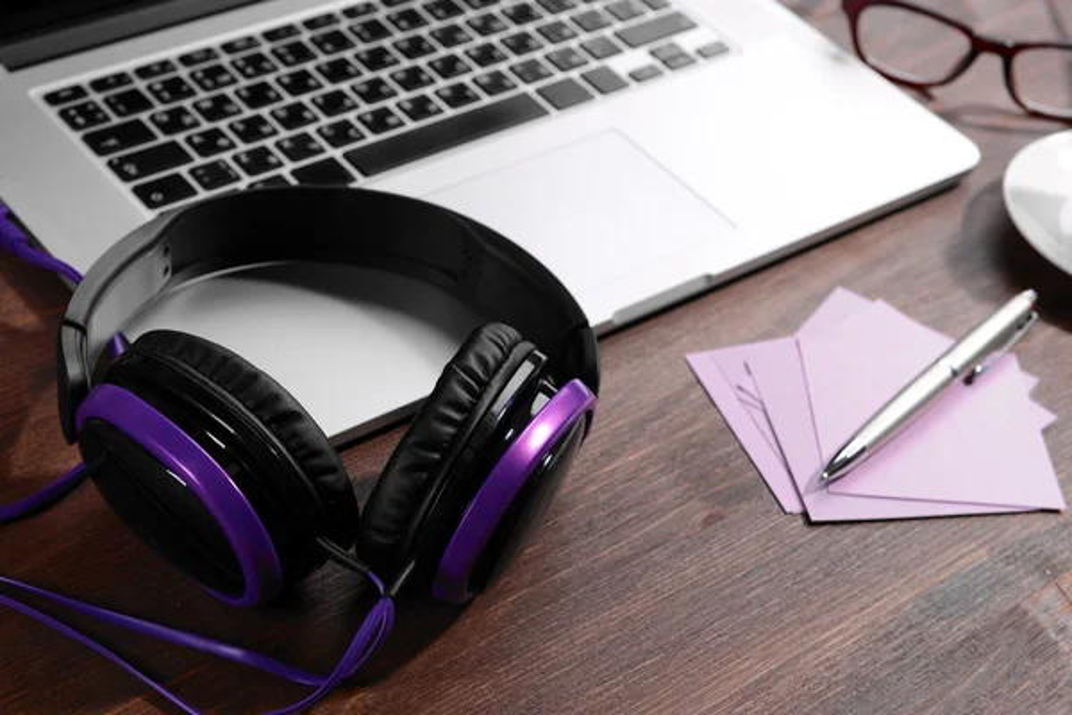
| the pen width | 0.4 inches |
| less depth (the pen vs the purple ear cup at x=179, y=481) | the purple ear cup |
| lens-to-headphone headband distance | 27.5 inches |
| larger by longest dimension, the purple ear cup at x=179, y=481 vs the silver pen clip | the purple ear cup |
